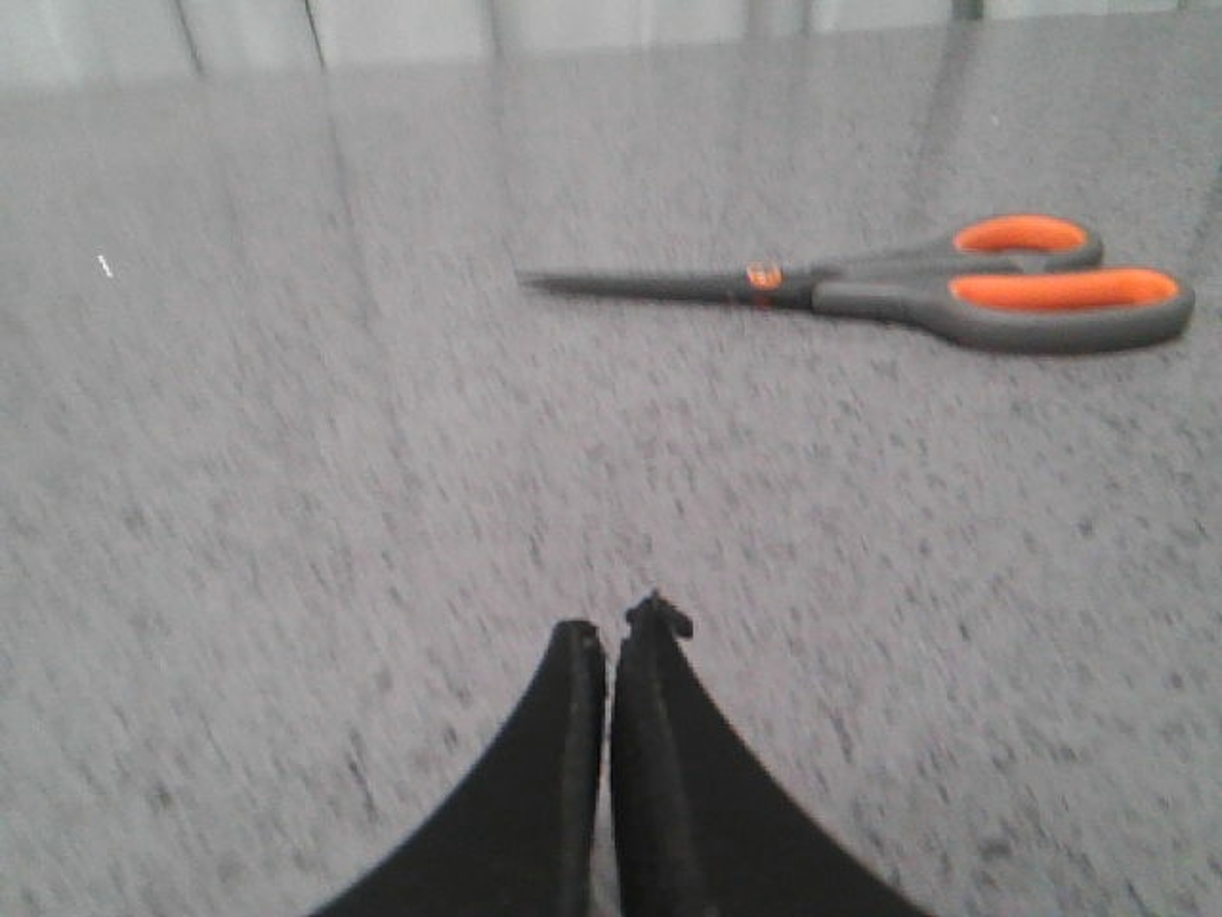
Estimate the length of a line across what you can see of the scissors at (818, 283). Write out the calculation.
Real size ≈ 20.1 cm
Endpoints: (524, 283), (1184, 283)
Apparent size = 1184 - 524 = 660 px
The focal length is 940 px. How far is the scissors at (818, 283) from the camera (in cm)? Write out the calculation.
Distance from the camera = focal length * real size / apparent size = 940 * 20.1 / 660 = 28.6 cm
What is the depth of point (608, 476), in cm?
22.8
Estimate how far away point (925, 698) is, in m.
0.170
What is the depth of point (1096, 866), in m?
0.142
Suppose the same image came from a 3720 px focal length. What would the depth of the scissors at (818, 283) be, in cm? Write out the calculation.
Distance from the camera = focal length * real size / apparent size = 3720 * 20.1 / 660 = 113.3 cm
